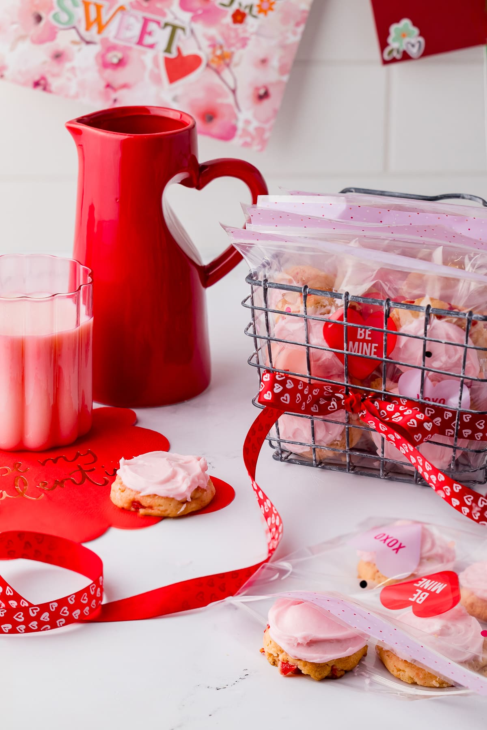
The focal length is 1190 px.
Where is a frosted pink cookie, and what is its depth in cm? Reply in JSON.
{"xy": [310, 641], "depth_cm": 67.2}
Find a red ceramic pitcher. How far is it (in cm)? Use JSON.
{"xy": [145, 253], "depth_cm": 91.7}
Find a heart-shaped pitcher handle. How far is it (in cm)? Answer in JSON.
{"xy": [255, 189], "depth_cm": 95.6}
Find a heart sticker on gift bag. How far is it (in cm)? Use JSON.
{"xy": [424, 594], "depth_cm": 69.3}
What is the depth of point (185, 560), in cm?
75.9
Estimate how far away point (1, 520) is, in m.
0.791
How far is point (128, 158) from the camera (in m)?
0.894
